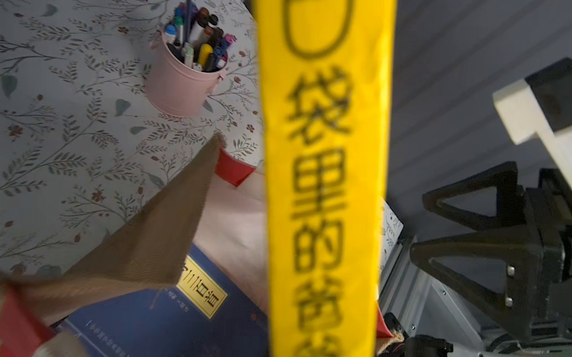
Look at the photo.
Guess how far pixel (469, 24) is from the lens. Around 45.9 cm.
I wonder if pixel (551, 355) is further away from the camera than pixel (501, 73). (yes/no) no
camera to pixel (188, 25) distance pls Roughly 40.7 cm.
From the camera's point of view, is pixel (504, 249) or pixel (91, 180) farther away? The more distant is pixel (91, 180).
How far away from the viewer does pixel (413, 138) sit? That's 61.2 cm.
